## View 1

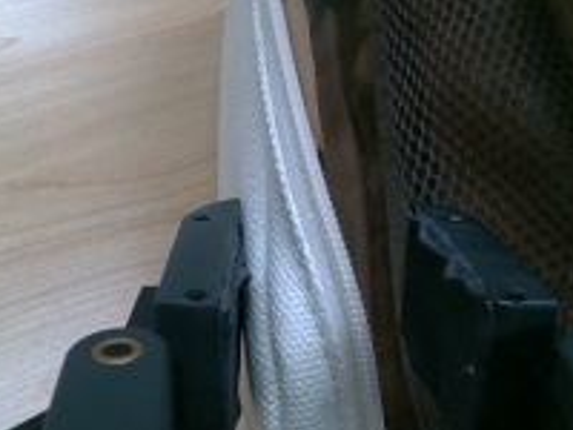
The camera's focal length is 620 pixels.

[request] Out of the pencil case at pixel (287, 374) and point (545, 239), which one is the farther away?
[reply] point (545, 239)
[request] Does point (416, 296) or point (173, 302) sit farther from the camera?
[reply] point (416, 296)
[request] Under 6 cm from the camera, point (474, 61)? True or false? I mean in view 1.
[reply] false
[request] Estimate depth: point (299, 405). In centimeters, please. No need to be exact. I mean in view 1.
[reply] 9
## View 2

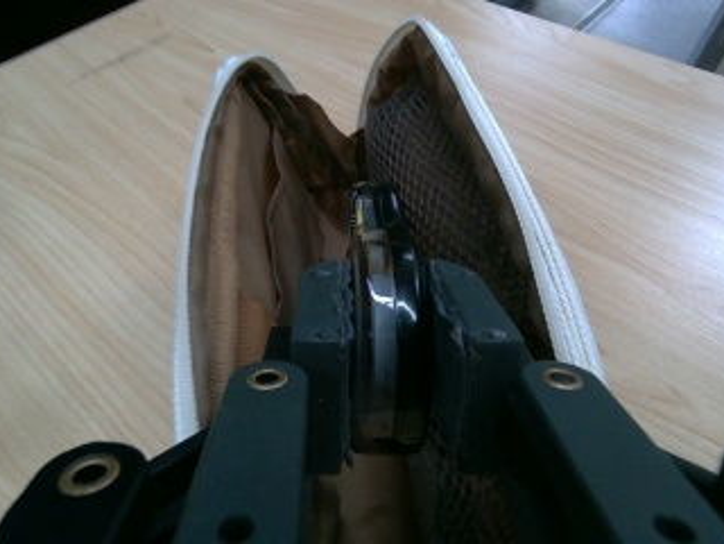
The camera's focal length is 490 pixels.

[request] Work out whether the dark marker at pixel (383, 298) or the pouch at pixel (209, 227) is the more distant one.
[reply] pouch
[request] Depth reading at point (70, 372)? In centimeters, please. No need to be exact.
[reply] 22
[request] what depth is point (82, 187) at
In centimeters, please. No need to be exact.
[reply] 29
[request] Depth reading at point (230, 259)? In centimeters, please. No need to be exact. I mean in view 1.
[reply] 9
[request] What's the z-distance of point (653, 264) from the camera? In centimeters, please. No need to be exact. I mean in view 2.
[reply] 25
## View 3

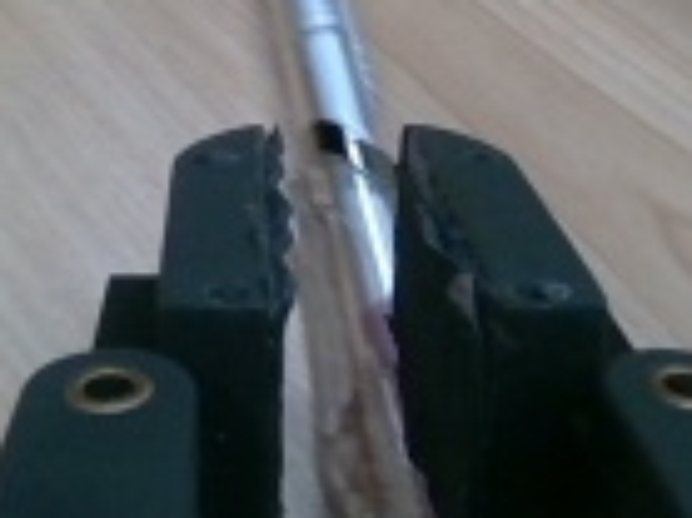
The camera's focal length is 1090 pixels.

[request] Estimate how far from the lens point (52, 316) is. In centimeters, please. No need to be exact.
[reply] 13
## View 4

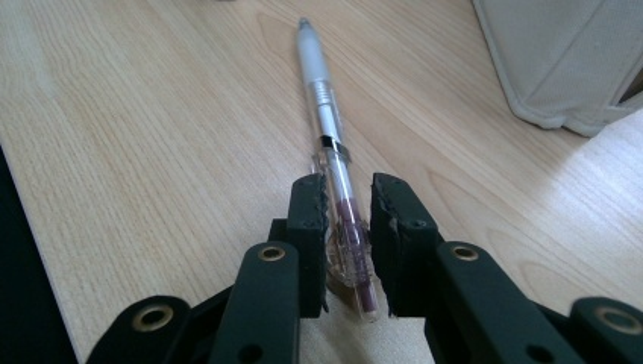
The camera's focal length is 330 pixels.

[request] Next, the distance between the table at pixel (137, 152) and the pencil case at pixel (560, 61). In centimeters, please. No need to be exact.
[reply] 17
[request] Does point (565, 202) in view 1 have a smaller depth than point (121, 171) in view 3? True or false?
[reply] true
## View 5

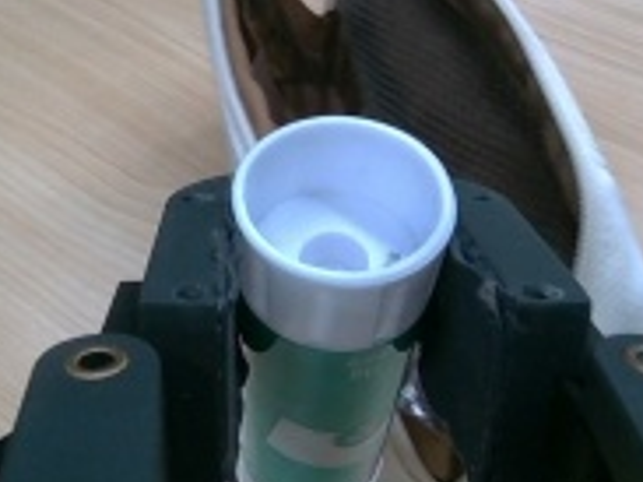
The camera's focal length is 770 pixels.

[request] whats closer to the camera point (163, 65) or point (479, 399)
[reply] point (479, 399)
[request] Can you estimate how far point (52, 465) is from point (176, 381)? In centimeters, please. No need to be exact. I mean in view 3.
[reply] 1
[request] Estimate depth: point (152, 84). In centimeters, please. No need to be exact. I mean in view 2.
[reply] 36
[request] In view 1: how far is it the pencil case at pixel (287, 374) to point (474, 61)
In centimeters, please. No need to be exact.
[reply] 8
